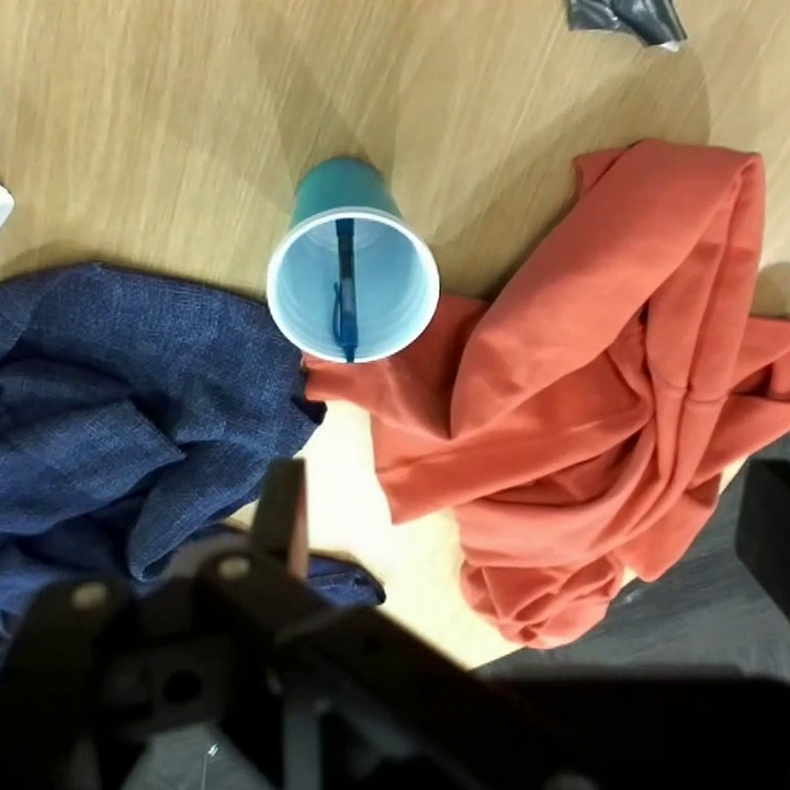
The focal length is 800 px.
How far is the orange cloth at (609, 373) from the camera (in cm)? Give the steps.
True span ≈ 30.5 cm
Endpoints: (419, 516), (758, 263)
Apparent span = √((758 − 419)² + (516 − 263)²) = 423 px
Distance = focal length × true span ÷ apparent span = 800 × 30.5 ÷ 423 = 57.7 cm
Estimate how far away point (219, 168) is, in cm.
52.4
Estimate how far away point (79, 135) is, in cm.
50.3
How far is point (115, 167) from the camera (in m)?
0.52
